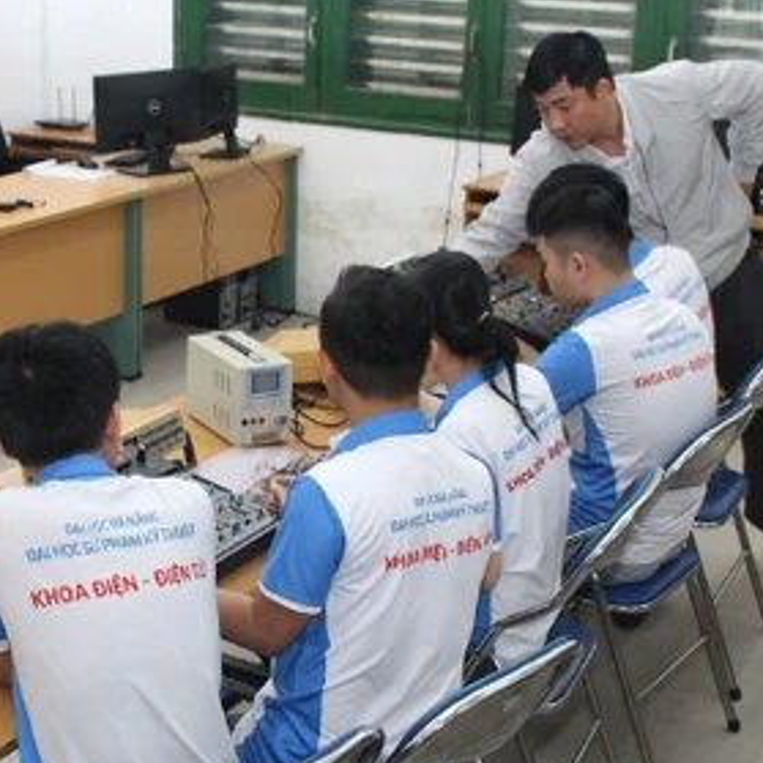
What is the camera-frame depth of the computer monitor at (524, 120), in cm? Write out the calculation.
Edges: (520, 85), (513, 155)
Actual size across the line of sight ≈ 27.9 cm
Size in the image = sqrt((520 - 513)^2 + (155 - 85)^2) = 70 px
Focal length ≈ 1540 px
Depth = focal length * actual size / size in the image = 1540 * 27.9 / 70 = 613.8 cm
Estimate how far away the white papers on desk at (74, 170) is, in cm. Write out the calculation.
Edges: (27, 165), (111, 175)
Actual size across the line of sight ≈ 34.5 cm
Size in the image = sqrt((111 - 27)^2 + (175 - 165)^2) = 85 px
Depth = focal length * actual size / size in the image = 1540 * 34.5 / 85 = 625.1 cm
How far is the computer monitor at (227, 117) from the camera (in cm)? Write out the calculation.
Edges: (222, 64), (227, 158)
Actual size across the line of sight ≈ 39.8 cm
Size in the image = sqrt((227 - 222)^2 + (158 - 64)^2) = 94 px
Depth = focal length * actual size / size in the image = 1540 * 39.8 / 94 = 652.0 cm
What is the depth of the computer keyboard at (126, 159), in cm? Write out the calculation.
Edges: (104, 162), (147, 156)
Actual size across the line of sight ≈ 18.1 cm
Size in the image = sqrt((147 - 104)^2 + (162 - 156)^2) = 43 px
Depth = focal length * actual size / size in the image = 1540 * 18.1 / 43 = 648.2 cm
